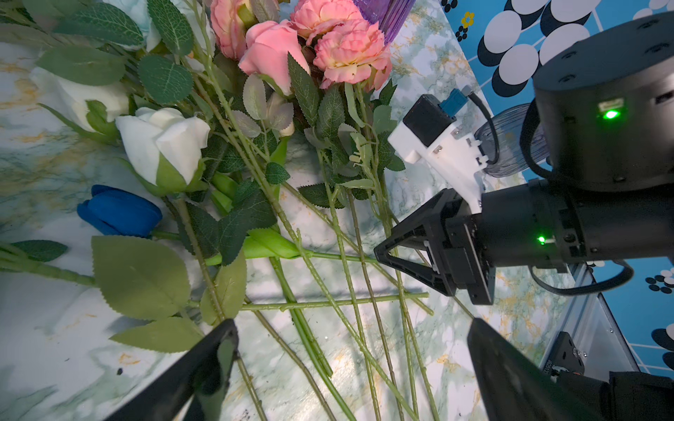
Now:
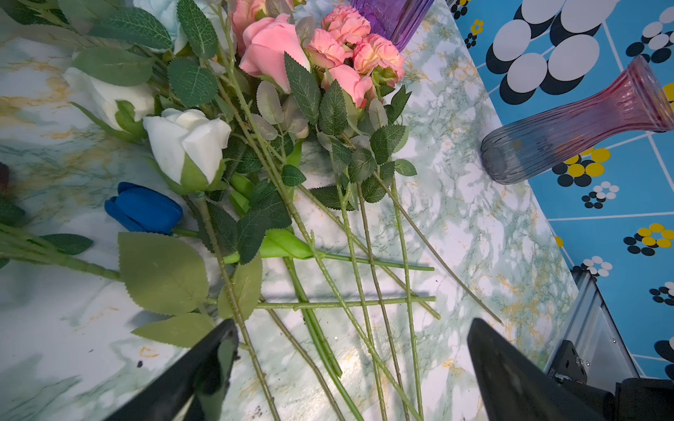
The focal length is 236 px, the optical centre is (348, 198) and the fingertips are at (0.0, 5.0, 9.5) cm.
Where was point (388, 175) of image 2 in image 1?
[378, 172]
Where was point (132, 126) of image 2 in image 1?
[105, 127]
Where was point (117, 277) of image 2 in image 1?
[92, 283]
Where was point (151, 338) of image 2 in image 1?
[131, 344]
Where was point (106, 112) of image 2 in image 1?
[76, 113]
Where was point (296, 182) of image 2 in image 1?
[280, 180]
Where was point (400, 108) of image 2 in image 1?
[387, 102]
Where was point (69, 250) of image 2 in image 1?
[41, 257]
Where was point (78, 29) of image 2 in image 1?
[43, 26]
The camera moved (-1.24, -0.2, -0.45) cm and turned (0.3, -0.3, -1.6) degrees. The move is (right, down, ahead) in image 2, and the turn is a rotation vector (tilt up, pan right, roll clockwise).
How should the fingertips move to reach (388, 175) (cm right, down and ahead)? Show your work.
Match in image 1: (378, 172)
Lens distortion: small
With the camera's turn undone = (378, 172) rotated by (-0.3, 0.3, 1.6) degrees = (380, 174)
Parallax in x = 380 - 388 = -8 px, too small to triangulate
Depth ≈ 28.3 cm
Right of the camera ≈ 4.8 cm
Down from the camera ≈ -2.5 cm
From the fingertips = (right, down, depth) - fingertips = (4.8, -2.5, 28.3) - (0.0, 5.0, 9.5) = (4.8, -7.5, 18.8) cm
Would the fingertips close on that exact spot? no
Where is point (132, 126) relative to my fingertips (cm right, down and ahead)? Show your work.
Match in image 1: (105, 127)
Lens distortion: small
With the camera's turn undone = (105, 127) rotated by (-0.3, 0.3, 1.6) degrees = (110, 122)
Parallax in x = 110 - 132 = -22 px
Pixels from centre = 110 - 348 = -238 px
Depth = (focal length · move right - pixels from centre · move ahead) / parallax = (236 · (-1.24) - (-238) · (-0.45)) / (-22) = (-292.64 - 107.1) / (-22) = -399.74 / (-22) = 18.2 cm
Right of the camera ≈ -16.8 cm
Down from the camera ≈ -5.2 cm
From the fingertips = (right, down, depth) - fingertips = (-16.8, -5.2, 18.2) - (0.0, 5.0, 9.5) = (-16.8, -10.2, 8.7) cm
Would the fingertips close on that exact spot? no
